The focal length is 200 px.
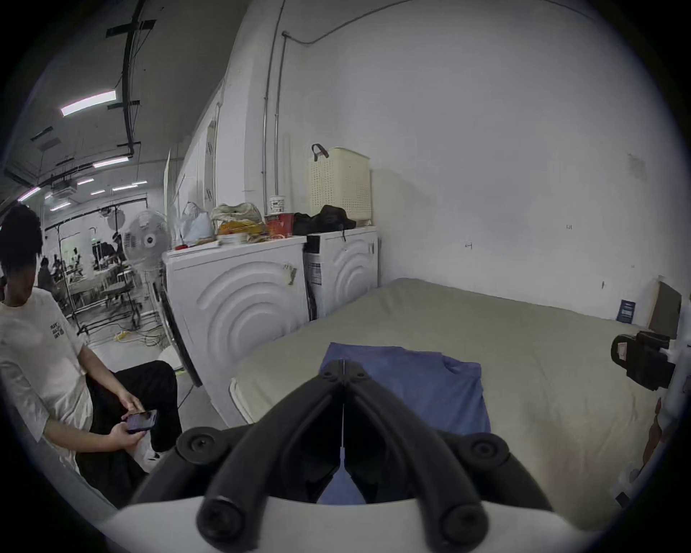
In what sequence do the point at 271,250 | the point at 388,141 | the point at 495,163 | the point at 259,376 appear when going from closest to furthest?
the point at 259,376
the point at 271,250
the point at 495,163
the point at 388,141

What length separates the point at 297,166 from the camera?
1.661m

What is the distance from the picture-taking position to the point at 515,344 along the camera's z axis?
54.6 cm

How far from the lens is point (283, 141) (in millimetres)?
1527

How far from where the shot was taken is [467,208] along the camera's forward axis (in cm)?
104.6

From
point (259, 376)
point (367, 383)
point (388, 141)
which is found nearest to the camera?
point (367, 383)

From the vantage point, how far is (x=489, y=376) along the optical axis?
0.440 metres

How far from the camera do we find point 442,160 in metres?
1.059

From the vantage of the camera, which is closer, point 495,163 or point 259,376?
point 259,376

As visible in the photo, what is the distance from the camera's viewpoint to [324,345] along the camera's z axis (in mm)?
666

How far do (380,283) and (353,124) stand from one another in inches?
52.19

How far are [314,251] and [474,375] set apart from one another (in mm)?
811

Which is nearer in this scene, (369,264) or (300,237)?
(300,237)

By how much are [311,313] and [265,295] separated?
32.7 centimetres

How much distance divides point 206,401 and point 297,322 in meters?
1.273

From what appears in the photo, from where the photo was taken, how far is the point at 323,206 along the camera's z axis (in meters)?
1.182

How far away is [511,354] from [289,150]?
6.838 ft

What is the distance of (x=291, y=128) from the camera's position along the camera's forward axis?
1543 mm

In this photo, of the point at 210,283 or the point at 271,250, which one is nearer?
the point at 210,283

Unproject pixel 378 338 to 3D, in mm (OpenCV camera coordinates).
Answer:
(111, 214, 686)

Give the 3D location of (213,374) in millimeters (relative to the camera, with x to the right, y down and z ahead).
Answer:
(-481, 353, 589)

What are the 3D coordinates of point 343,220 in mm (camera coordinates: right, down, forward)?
(-12, -304, 1073)

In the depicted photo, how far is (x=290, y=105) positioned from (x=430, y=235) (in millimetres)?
1757
